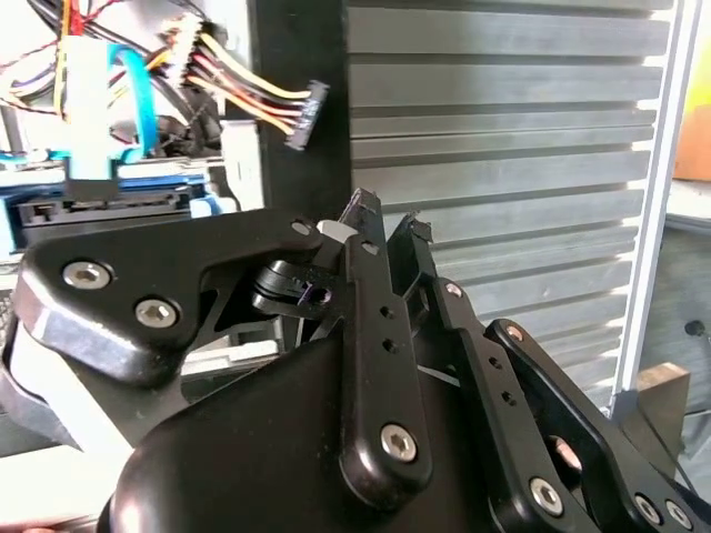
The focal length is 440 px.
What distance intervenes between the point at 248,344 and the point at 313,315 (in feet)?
0.286

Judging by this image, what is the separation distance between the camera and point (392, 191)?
0.375 m

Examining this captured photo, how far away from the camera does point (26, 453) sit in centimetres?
33.8

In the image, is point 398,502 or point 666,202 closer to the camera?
point 398,502

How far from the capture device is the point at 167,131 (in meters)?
0.285

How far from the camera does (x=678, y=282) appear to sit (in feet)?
5.874

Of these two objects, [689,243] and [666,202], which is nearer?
[666,202]

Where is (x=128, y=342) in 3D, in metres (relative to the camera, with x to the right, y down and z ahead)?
(-0.034, 0.012, 0.066)

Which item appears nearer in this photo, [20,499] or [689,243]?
[20,499]

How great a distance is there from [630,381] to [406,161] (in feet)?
1.362

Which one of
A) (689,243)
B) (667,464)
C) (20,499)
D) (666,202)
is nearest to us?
(20,499)

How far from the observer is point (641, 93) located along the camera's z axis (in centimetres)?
42.7

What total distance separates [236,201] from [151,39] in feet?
0.581

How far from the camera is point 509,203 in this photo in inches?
16.31

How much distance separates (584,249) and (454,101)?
0.714 ft

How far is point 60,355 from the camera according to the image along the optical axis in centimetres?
6.8

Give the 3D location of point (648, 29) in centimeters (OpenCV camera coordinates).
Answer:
(27.7, -22.1, 40.8)

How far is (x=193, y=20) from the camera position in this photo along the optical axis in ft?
0.477

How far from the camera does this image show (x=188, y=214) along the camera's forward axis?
183 millimetres

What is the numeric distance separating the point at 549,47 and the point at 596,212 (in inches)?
6.76

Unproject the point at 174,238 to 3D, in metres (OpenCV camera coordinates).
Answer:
(-0.036, -0.005, 0.088)

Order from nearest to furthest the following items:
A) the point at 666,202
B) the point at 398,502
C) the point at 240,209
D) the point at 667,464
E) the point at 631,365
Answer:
the point at 398,502 < the point at 240,209 < the point at 666,202 < the point at 631,365 < the point at 667,464

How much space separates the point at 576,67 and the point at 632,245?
20.6cm
